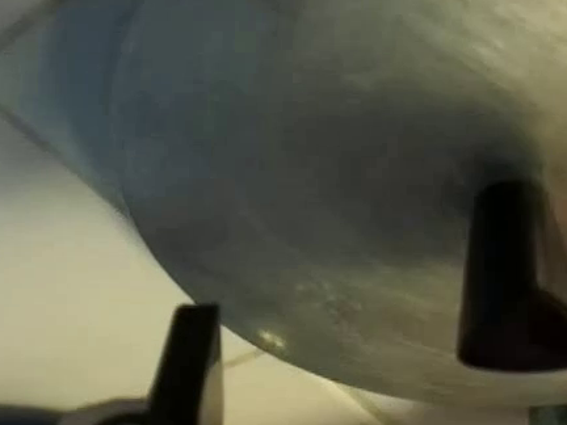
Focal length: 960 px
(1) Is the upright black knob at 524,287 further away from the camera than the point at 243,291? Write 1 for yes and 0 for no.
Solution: 0
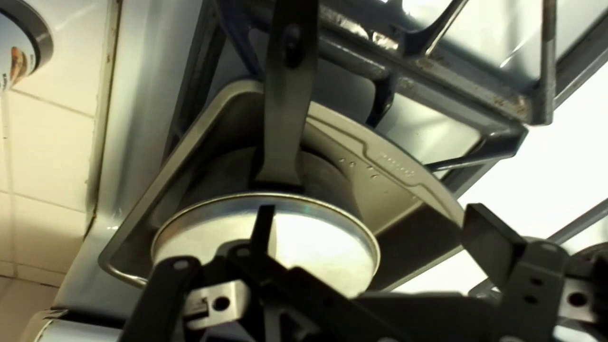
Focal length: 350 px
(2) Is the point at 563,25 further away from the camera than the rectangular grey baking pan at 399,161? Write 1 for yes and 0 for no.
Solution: 1
